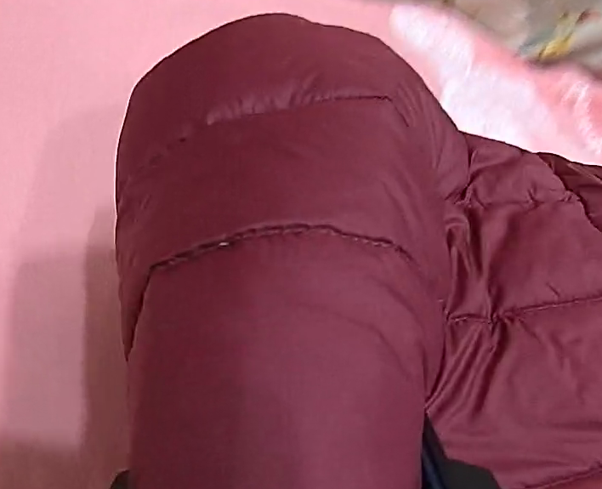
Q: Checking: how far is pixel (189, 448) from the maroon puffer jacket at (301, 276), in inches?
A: about 1.4 in
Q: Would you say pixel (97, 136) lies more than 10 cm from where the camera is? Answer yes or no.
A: yes
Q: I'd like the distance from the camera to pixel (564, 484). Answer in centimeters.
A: about 13.3 cm
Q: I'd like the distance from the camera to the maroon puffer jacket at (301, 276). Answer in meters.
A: about 0.094 m
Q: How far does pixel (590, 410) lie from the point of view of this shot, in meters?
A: about 0.145 m
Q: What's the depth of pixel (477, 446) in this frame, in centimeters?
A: about 13.6 cm
